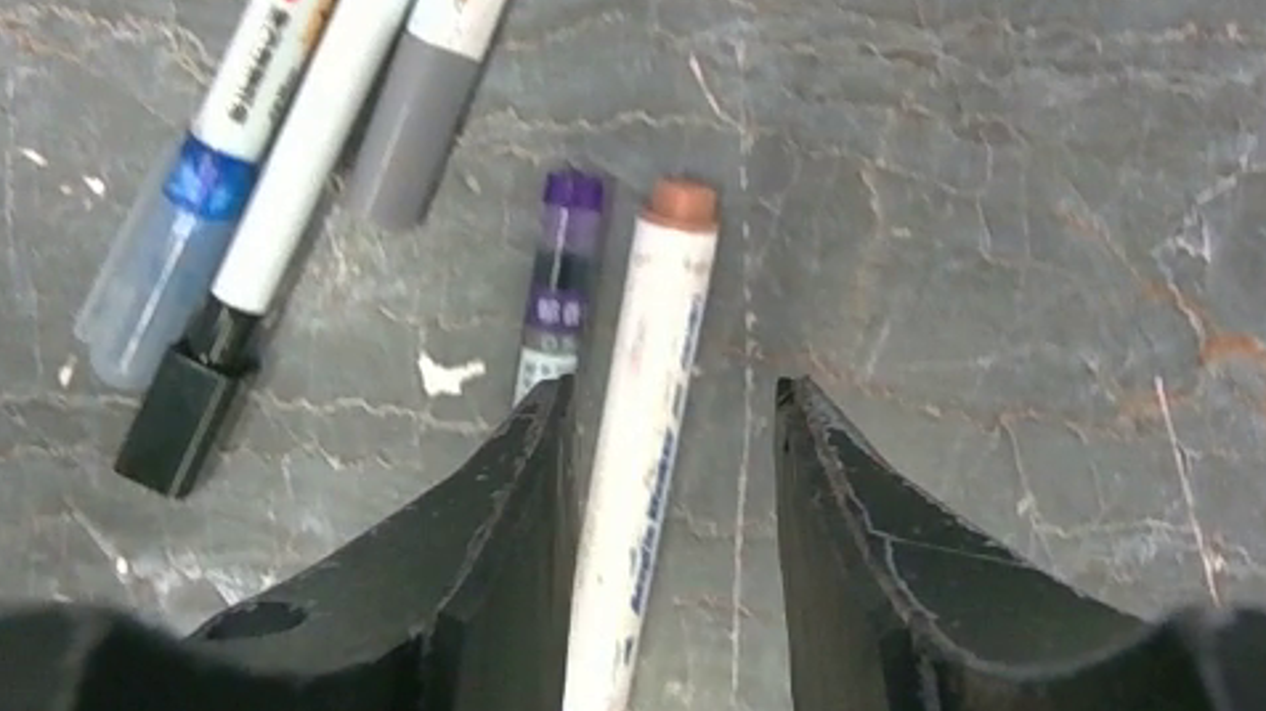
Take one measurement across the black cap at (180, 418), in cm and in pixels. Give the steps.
Physical span: about 3.2 cm
Edges: (145, 487), (236, 313)
Span in the image = sqrt((236 - 145)^2 + (487 - 313)^2) = 196 px
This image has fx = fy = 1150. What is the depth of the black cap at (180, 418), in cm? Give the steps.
Depth = focal length * physical span / span in the image = 1150 * 3.2 / 196 = 18.8 cm
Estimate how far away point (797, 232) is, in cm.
19.1
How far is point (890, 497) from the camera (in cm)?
10.2
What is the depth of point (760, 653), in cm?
20.3
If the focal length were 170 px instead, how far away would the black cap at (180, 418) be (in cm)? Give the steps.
Depth = focal length * physical span / span in the image = 170 * 3.2 / 196 = 2.8 cm
